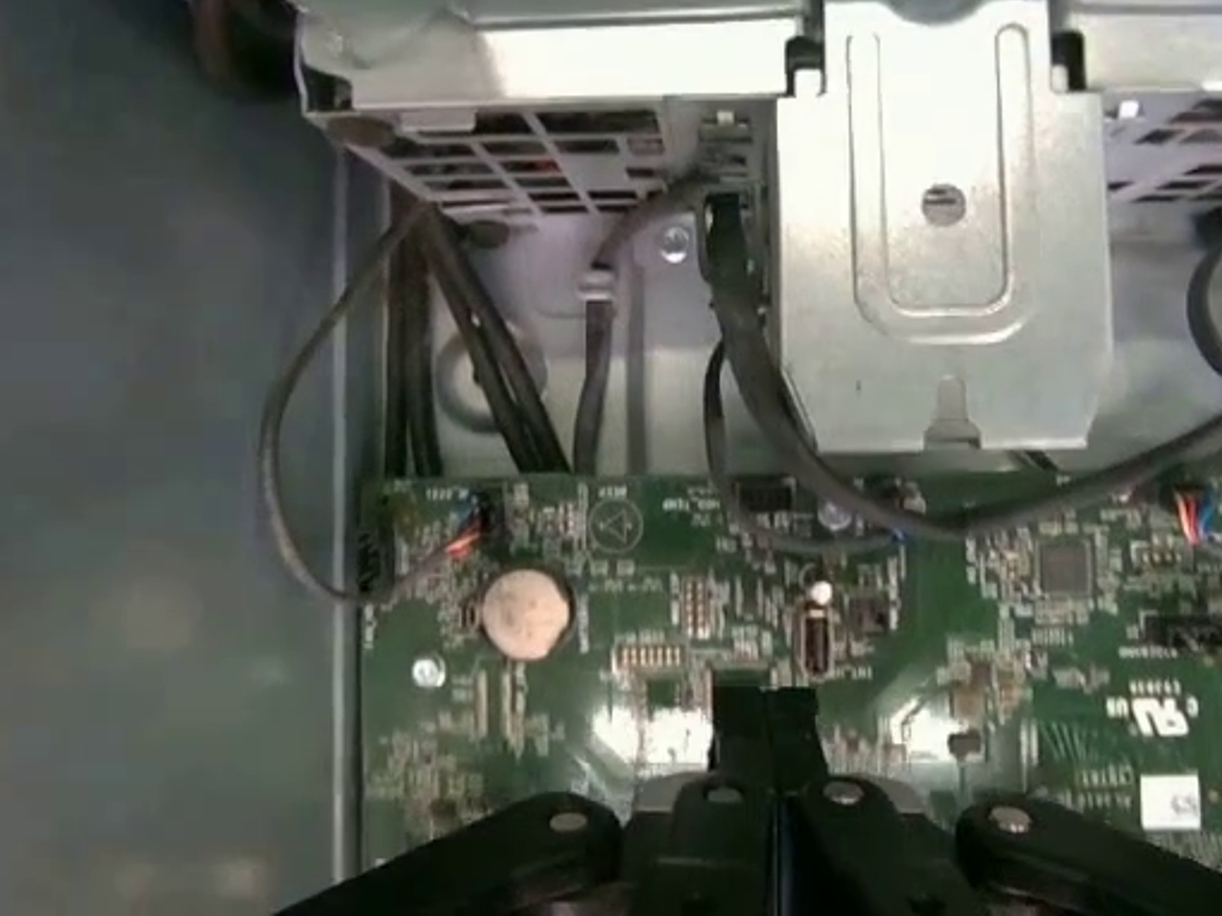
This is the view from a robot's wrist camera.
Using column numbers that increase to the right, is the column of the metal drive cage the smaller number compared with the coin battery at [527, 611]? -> no
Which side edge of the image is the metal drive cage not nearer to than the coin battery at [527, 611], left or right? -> left
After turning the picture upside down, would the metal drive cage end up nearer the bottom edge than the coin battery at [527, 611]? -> yes
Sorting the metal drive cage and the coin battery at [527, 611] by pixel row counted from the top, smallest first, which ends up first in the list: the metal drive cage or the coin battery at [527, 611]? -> the metal drive cage
